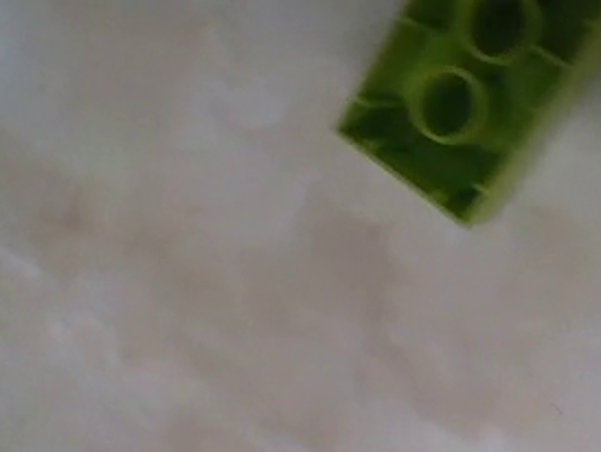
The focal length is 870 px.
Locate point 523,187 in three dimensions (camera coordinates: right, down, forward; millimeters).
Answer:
(44, -8, 171)

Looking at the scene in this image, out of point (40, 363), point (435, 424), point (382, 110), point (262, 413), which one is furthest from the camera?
point (40, 363)

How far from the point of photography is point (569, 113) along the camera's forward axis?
0.165 metres

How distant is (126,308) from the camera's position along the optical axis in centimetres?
22.1

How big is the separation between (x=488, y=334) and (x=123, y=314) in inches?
3.70

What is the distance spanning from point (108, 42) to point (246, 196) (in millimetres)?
49

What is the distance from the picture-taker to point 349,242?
19.0 centimetres

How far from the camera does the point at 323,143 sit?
0.190m

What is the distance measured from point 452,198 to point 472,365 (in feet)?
0.140

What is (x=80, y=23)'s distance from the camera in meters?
0.217

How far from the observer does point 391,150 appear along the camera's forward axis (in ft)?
0.526

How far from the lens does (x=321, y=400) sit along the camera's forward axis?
198mm

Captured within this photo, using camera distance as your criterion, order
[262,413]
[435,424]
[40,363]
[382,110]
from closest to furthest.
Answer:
[382,110] → [435,424] → [262,413] → [40,363]

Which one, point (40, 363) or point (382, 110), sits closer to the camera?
point (382, 110)

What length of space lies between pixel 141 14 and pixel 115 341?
0.259 ft

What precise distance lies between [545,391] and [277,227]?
69 millimetres

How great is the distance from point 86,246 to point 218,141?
4.8cm

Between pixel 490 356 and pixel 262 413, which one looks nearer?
pixel 490 356

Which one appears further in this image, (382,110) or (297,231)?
(297,231)

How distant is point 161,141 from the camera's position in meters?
0.210

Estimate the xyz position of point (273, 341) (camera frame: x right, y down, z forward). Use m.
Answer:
(-0.006, 0.027, 0.202)

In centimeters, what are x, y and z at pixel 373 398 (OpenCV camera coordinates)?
(1.6, 3.9, 19.1)

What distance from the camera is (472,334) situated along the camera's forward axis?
0.179m
